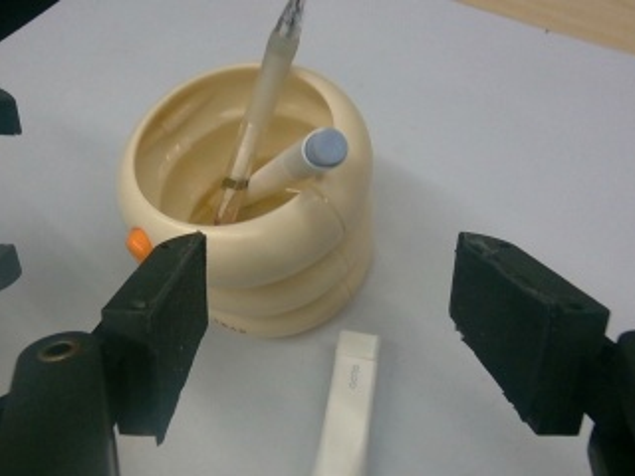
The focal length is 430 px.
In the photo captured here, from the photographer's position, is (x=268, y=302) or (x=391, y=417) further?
(x=391, y=417)

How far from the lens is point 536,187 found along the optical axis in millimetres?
247

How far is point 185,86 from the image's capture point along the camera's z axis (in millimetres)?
177

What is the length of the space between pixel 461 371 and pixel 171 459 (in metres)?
0.14

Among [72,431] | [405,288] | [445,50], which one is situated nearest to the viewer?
[72,431]

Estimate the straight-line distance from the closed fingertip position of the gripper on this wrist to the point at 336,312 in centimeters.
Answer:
10.2

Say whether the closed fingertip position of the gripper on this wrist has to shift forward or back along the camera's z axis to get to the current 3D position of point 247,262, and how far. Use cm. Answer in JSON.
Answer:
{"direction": "forward", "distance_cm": 3.1}

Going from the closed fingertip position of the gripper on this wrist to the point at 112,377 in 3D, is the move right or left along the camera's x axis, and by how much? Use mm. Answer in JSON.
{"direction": "left", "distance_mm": 35}

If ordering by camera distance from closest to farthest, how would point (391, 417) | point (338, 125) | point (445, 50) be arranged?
point (338, 125)
point (391, 417)
point (445, 50)

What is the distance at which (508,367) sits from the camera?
0.271 ft

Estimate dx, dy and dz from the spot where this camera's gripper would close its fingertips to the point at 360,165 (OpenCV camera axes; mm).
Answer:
(13, -34, 42)

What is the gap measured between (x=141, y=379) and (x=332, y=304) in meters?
0.14

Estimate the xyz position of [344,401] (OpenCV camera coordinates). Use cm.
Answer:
(1.1, 7.0, 18.5)

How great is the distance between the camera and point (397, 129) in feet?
0.91

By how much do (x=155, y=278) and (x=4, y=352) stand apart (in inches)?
8.76

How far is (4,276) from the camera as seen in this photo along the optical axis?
0.15m

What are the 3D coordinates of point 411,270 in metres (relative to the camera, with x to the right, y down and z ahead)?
(0.049, 0.017, 0.231)

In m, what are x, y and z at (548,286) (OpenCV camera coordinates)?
(0.040, 0.008, 0.077)

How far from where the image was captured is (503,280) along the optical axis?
0.273 feet

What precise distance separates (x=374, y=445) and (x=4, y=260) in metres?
0.17

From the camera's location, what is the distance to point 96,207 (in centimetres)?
27.6

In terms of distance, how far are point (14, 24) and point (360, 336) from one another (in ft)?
1.47

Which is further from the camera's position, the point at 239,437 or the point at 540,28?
the point at 540,28

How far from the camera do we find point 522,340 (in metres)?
0.08

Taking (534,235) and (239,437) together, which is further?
(534,235)

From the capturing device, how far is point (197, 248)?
0.300 feet

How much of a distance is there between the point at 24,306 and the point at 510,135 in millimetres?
309
